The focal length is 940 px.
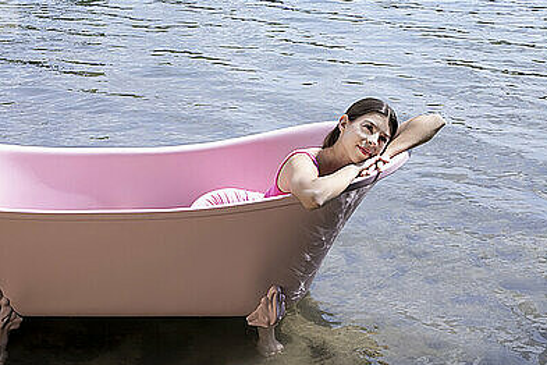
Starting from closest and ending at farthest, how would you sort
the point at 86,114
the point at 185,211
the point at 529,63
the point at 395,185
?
the point at 185,211
the point at 395,185
the point at 86,114
the point at 529,63

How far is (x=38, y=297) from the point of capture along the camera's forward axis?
9.82 feet

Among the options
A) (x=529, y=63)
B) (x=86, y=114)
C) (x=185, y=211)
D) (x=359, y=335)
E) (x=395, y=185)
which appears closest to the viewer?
(x=185, y=211)

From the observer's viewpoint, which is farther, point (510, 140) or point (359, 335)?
point (510, 140)

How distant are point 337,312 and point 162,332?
26.0 inches

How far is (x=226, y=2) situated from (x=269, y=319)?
6.90 metres

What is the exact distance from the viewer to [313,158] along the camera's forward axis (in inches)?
121

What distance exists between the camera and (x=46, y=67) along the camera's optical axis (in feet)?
22.8

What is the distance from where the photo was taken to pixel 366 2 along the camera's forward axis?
9.59 metres

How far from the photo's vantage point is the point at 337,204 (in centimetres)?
291

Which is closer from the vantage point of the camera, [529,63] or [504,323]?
[504,323]

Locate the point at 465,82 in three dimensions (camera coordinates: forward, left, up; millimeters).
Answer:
(6633, -1326, 687)

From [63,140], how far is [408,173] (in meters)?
1.94

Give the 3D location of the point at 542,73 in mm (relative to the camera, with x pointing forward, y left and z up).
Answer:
(6872, -1913, 778)

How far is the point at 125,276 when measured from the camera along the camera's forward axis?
294 centimetres

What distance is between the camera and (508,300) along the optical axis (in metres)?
3.59

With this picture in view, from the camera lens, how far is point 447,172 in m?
4.98

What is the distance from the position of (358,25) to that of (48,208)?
17.7ft

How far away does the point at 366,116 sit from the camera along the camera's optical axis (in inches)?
118

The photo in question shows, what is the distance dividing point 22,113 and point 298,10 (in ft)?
13.0

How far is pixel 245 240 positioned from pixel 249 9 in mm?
6499

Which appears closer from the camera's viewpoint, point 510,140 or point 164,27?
point 510,140

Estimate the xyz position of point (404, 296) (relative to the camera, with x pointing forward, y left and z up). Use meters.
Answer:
(3.61, -0.50, -0.43)
